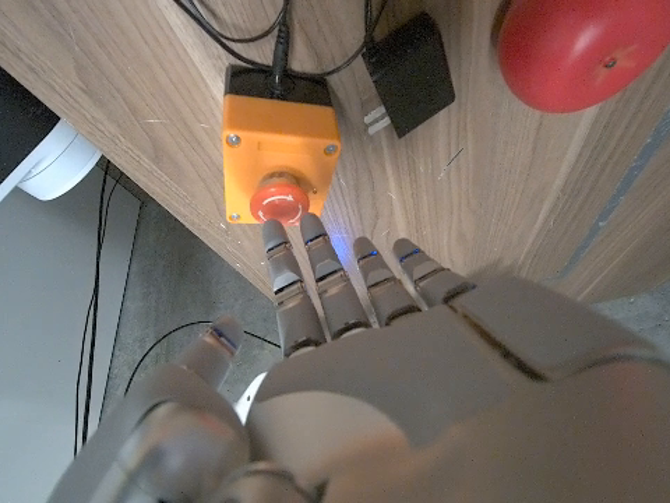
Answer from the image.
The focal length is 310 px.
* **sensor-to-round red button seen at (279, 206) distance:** 0.20 m.
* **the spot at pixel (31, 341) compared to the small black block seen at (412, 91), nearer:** The small black block seen at (412, 91).
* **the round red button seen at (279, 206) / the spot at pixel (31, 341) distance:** 1.08 m.
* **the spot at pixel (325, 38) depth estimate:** 0.20 m.
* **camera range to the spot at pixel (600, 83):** 0.18 m.
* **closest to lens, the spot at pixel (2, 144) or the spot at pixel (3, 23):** The spot at pixel (3, 23).
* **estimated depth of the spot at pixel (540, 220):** 0.43 m.
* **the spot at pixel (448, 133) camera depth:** 0.28 m.
